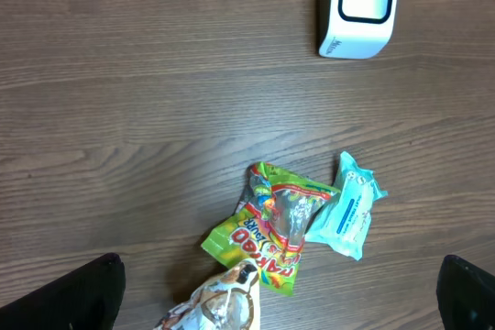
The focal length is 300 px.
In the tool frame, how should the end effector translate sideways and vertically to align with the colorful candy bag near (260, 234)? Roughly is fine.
left 1 inch, down 7 inches
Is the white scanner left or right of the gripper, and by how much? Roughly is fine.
right 4 inches
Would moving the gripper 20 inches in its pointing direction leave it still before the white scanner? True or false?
false
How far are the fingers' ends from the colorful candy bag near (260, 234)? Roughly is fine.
11 inches
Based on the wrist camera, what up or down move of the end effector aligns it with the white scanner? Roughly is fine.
up 3 inches
